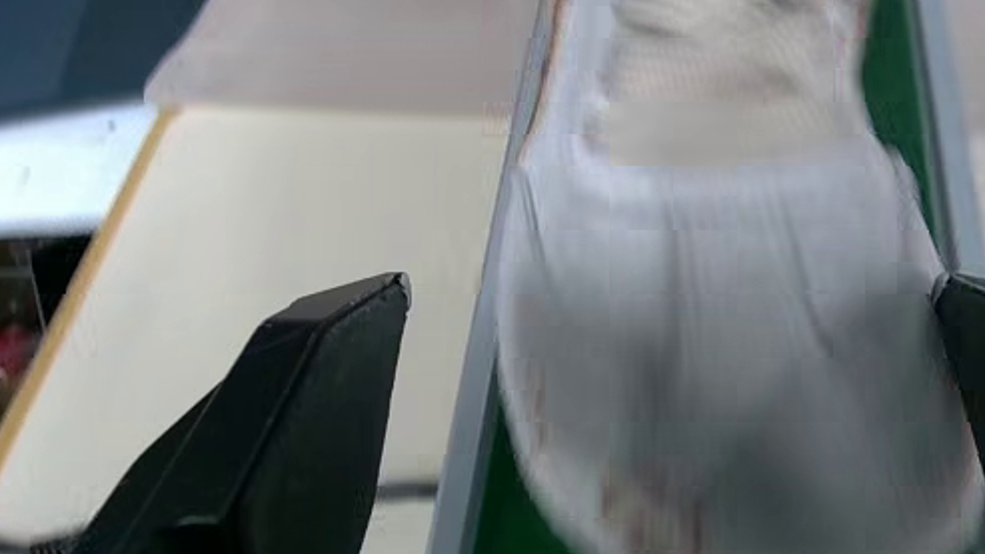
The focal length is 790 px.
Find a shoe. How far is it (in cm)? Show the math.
Location: (740, 283)
Edges: (507, 237), (913, 183)
Span in the image = √((913 − 507)² + (237 − 183)²) = 410 px
Actual span ≈ 5.8 cm
Distance from the camera = focal length × actual span ÷ span in the image = 790 × 5.8 ÷ 410 = 11.2 cm
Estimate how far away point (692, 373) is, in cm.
10.0
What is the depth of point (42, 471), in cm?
20.5
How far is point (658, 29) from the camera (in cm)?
11.9
